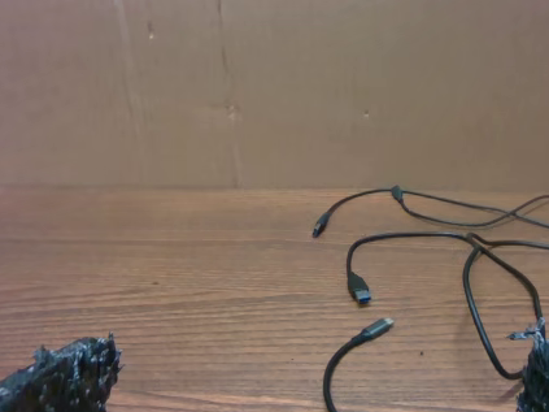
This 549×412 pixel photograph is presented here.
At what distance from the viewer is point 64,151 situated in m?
0.690

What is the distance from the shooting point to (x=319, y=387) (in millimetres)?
307

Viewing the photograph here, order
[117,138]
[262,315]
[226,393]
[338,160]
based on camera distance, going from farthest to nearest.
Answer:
1. [117,138]
2. [338,160]
3. [262,315]
4. [226,393]

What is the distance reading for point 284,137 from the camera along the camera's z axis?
2.020 ft

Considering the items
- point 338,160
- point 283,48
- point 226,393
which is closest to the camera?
point 226,393

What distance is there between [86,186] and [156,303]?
36.1 cm

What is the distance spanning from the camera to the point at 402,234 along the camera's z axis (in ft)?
1.615

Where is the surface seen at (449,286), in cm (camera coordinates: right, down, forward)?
(17.3, 8.0, 39.8)

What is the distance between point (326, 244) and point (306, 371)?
0.188m

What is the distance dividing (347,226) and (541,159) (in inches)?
11.96

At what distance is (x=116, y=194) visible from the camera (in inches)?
26.24

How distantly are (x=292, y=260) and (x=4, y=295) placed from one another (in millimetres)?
289

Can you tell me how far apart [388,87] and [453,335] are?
0.348m

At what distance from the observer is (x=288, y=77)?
0.579m

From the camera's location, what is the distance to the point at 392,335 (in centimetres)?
34.6

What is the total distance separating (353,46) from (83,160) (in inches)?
17.58

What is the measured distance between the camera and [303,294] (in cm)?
40.9

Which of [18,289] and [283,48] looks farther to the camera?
[283,48]

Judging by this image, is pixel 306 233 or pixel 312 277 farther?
pixel 306 233

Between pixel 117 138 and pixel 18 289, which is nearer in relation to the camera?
pixel 18 289

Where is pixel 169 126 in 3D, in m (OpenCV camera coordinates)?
(-0.152, -0.117, 0.642)

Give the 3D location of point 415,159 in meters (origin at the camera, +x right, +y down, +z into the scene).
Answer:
(0.206, -0.068, 0.593)

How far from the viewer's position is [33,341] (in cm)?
38.4
